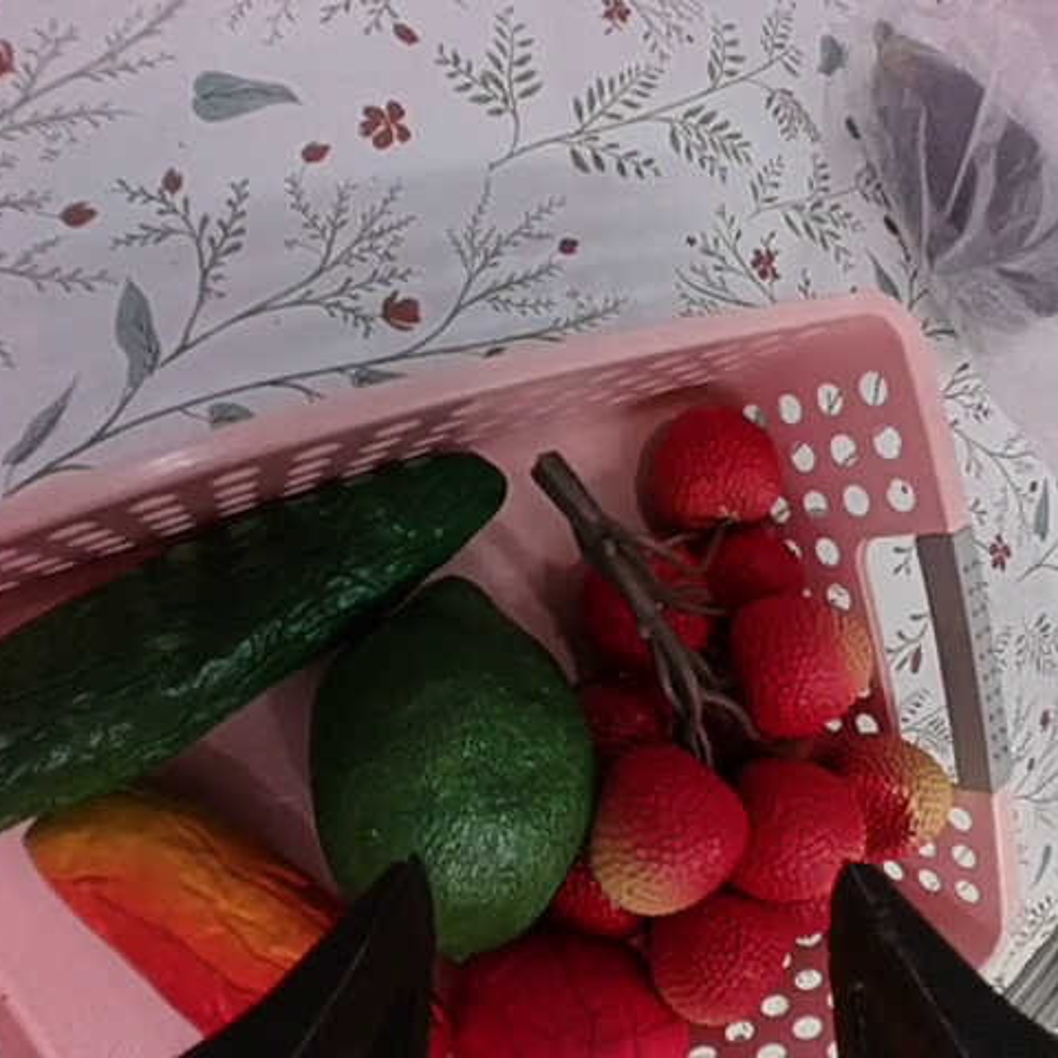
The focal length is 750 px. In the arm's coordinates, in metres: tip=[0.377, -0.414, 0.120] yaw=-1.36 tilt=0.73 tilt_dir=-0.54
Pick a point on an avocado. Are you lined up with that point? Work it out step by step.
Avocado: pixel (448, 761)
Spot straight below the gripper: (499, 802)
Error right in the picture: about -0.010 m
Error up in the picture: about 0.008 m
Picture right, in the arm's axes = (cos(yaw), sin(yaw)) = (cos(-1.36), sin(-1.36)) = (0.209, -0.978)
Picture up, in the arm's axes = (-sin(yaw), cos(yaw)) = (0.978, 0.209)
Move = error right * picture right + error up * picture up = -0.010 * (0.209, -0.978) + 0.008 * (0.978, 0.209) = (0.006, 0.011) m
New position = tip + move = (0.377, -0.414) + (0.006, 0.011) = (0.383, -0.403) m
Distance to move = sqrt(0.006^2 + 0.011^2) = 0.013 m
Lined up (within 0.02 m)? 0.013 < 0.02, so yes
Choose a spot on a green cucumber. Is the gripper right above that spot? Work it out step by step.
Green cucumber: pixel (173, 640)
Spot straight below the gripper: (499, 802)
Error right in the picture: about -0.061 m
Error up in the picture: about 0.030 m
Picture right, in the arm's axes = (cos(yaw), sin(yaw)) = (cos(-1.36), sin(-1.36)) = (0.209, -0.978)
Picture up, in the arm's axes = (-sin(yaw), cos(yaw)) = (0.978, 0.209)
Move = error right * picture right + error up * picture up = -0.061 * (0.209, -0.978) + 0.030 * (0.978, 0.209) = (0.017, 0.066) m
New position = tip + move = (0.377, -0.414) + (0.017, 0.066) = (0.394, -0.348) m
Distance to move = sqrt(0.017^2 + 0.066^2) = 0.068 m
Lined up (within 0.02 m)? 0.068 >= 0.02, so no
